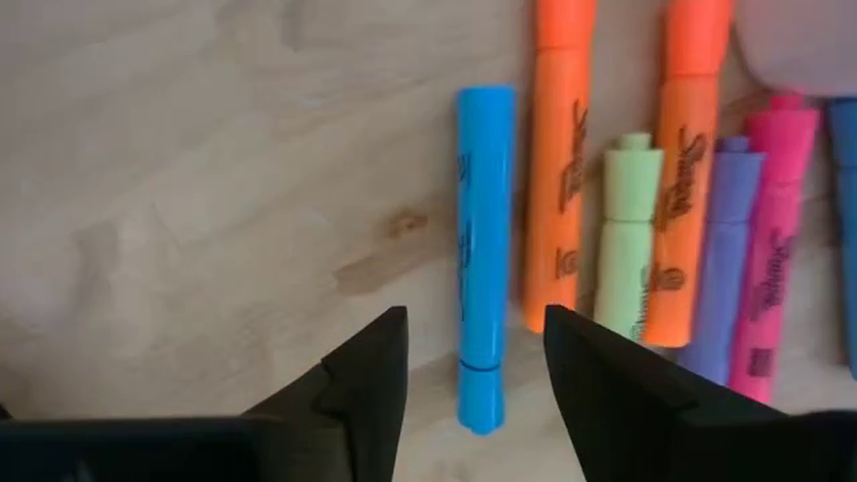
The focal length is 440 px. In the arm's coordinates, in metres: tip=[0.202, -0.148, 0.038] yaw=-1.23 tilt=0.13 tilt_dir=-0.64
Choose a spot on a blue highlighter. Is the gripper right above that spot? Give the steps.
Blue highlighter: at (484, 255)
Going straight down, the gripper lands at: (443, 256)
Offset right in the picture ≈ 0.011 m
Offset up in the picture ≈ 0.005 m
Picture right, in the arm's axes = (cos(yaw), sin(yaw)) = (cos(-1.23), sin(-1.23)) = (0.334, -0.942)
Picture up, in the arm's axes = (-sin(yaw), cos(yaw)) = (0.942, 0.334)
Move = offset right * picture right + offset up * picture up = 0.011 * (0.334, -0.942) + 0.005 * (0.942, 0.334) = (0.008, -0.009) m
Target = tip + move = (0.202, -0.148) + (0.008, -0.009) = (0.210, -0.157) m
Distance to move = sqrt(0.008^2 + (-0.009)^2) = 0.012 m
Lined up (within 0.02 m)? 0.012 < 0.02, so yes
